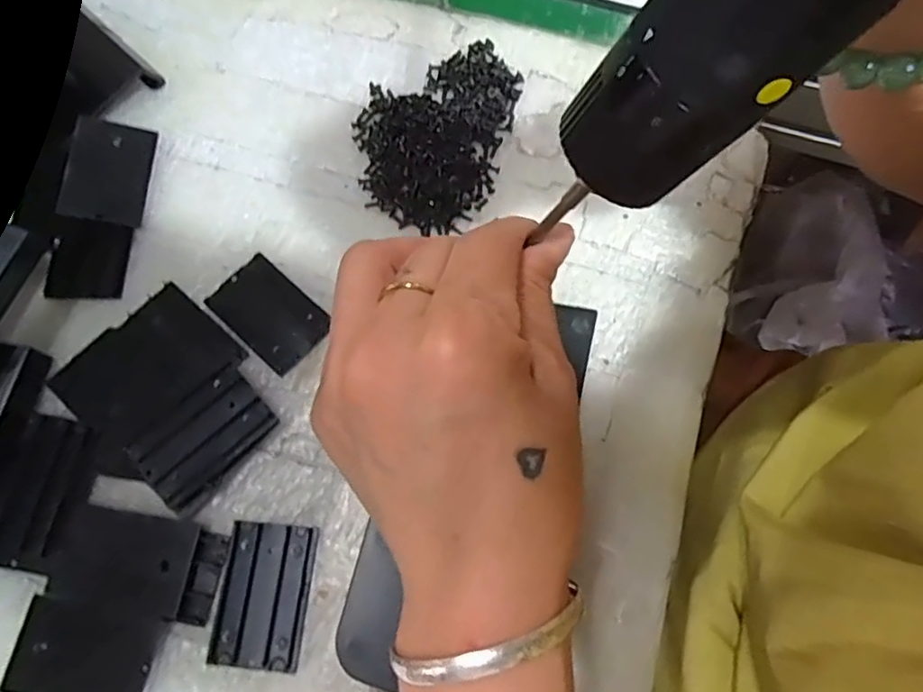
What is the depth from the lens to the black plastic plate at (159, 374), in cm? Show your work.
Edges: (79, 419), (212, 319)
Real size parallel to the image plane: about 7.6 cm
Size in the image = sqrt((212 - 79)^2 + (419 - 319)^2) = 166 px
Focal length: about 610 px
Depth = focal length * real size / size in the image = 610 * 7.6 / 166 = 27.9 cm
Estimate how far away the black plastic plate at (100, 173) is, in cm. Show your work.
Edges: (114, 122), (95, 220)
Real size parallel to the image plane: about 4.8 cm
Size in the image = sqrt((114 - 95)^2 + (220 - 122)^2) = 100 px
Depth = focal length * real size / size in the image = 610 * 4.8 / 100 = 29.3 cm
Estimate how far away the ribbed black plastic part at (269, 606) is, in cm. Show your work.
Edges: (275, 524), (251, 669)
Real size parallel to the image plane: about 5.9 cm
Size in the image = sqrt((275 - 251)^2 + (669 - 524)^2) = 147 px
Depth = focal length * real size / size in the image = 610 * 5.9 / 147 = 24.5 cm
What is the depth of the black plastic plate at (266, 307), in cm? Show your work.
Edges: (230, 275), (308, 354)
Real size parallel to the image plane: about 5.2 cm
Size in the image = sqrt((308 - 230)^2 + (354 - 275)^2) = 111 px
Depth = focal length * real size / size in the image = 610 * 5.2 / 111 = 28.6 cm
